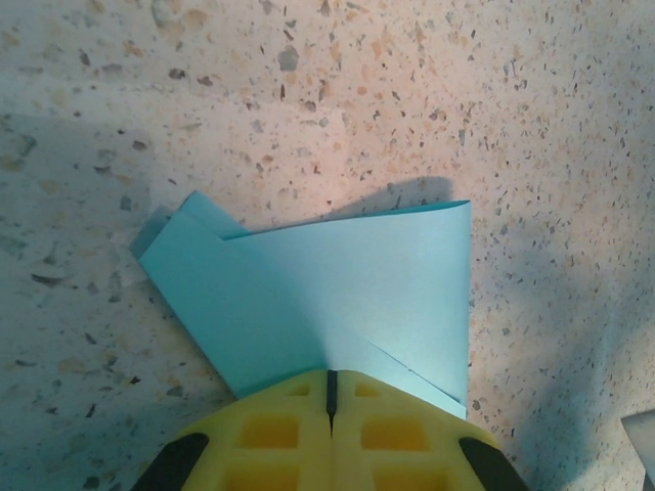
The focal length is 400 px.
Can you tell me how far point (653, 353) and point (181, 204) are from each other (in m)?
0.258

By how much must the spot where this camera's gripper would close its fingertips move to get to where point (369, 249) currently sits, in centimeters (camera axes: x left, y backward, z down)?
(-0.9, -0.2, -3.3)

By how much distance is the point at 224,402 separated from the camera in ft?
0.268

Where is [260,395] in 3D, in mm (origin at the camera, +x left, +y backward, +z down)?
(13, -76, 29)

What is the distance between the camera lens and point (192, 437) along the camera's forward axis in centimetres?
6.3

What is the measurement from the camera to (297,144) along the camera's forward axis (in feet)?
0.272

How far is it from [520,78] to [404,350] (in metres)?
0.089

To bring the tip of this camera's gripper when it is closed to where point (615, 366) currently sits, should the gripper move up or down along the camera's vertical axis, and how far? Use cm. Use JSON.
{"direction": "down", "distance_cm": 2.4}

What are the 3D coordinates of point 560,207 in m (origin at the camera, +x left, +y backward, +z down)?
(-0.084, -0.143, -0.014)

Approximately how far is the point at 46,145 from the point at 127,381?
0.136 ft

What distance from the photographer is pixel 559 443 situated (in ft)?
0.551

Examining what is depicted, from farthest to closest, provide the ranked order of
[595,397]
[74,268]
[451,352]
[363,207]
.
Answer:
[595,397] → [451,352] → [363,207] → [74,268]

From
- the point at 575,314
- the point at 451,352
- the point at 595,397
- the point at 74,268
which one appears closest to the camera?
the point at 74,268

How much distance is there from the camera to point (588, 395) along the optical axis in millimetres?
177

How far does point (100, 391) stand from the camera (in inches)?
2.71

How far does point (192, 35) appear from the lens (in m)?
0.069

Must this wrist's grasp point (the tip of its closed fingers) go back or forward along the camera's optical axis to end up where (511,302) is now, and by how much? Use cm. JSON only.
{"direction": "forward", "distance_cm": 4.1}

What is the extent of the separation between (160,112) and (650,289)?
0.239m

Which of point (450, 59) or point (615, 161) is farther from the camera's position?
point (615, 161)

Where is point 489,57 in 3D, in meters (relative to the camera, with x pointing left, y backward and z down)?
(-0.046, -0.112, -0.053)

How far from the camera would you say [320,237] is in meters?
0.088

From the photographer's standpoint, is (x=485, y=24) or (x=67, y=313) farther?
(x=485, y=24)

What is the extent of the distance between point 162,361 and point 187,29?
2.35 inches

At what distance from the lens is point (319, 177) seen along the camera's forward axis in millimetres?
87

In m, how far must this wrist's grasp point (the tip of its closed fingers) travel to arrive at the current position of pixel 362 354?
0.012

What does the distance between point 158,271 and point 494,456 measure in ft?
0.204

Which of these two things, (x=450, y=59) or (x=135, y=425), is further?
(x=450, y=59)
